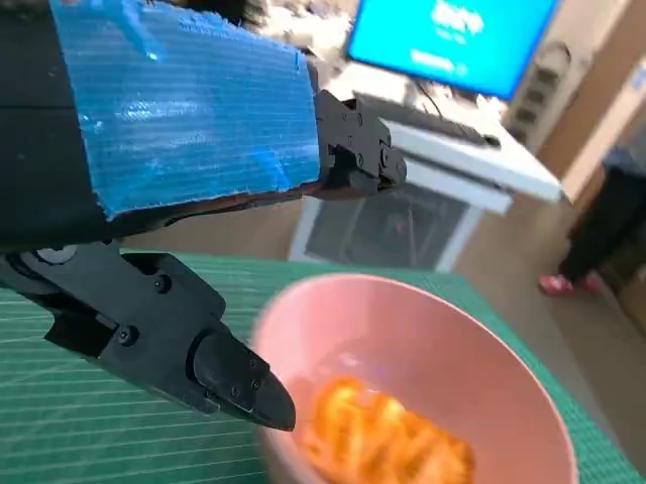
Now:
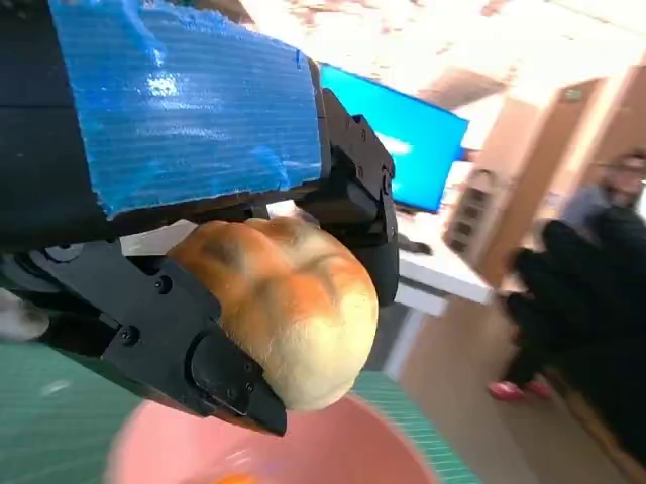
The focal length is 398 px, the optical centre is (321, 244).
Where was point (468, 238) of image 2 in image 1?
[529, 126]
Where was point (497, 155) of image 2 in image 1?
[575, 25]
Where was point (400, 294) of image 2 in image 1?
[459, 192]
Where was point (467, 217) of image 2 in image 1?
[530, 102]
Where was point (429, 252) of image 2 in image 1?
[497, 144]
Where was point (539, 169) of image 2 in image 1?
[629, 40]
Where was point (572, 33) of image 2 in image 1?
out of view
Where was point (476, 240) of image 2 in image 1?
[539, 129]
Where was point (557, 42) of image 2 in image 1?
out of view
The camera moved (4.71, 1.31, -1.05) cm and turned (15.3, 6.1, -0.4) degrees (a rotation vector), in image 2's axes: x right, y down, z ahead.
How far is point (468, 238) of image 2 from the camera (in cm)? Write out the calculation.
In image 1: (529, 126)
Lens distortion: small
Without the rotation = (529, 126) rotated by (-15.3, -6.1, 0.4) degrees = (471, 240)
Disparity in x = 471 − 468 = 3 px, too small to triangulate
Depth by eye ≈ 453.7 cm
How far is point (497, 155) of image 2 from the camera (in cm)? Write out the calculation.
In image 1: (575, 25)
Lens distortion: small
Without the rotation = (575, 25) rotated by (-15.3, -6.1, 0.4) degrees = (499, 158)
Disparity in y = 158 − 155 = 3 px, too small to triangulate
Depth by eye ≈ 440.0 cm
